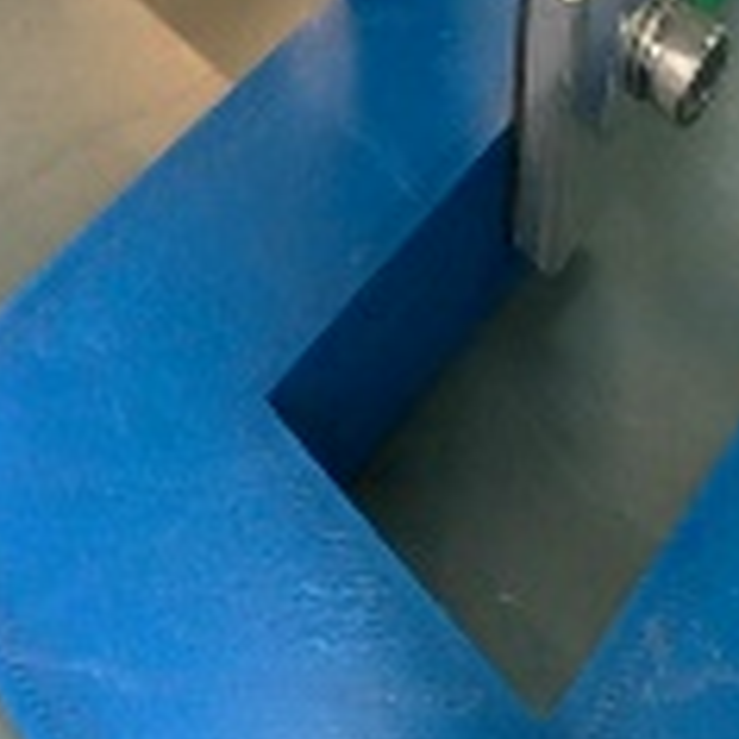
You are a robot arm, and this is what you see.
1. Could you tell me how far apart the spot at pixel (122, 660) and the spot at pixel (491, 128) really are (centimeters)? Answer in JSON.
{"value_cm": 7.3}
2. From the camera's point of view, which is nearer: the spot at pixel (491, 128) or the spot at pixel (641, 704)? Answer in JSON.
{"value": "spot at pixel (641, 704)"}
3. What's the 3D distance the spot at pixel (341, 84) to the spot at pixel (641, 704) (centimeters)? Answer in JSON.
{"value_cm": 7.8}
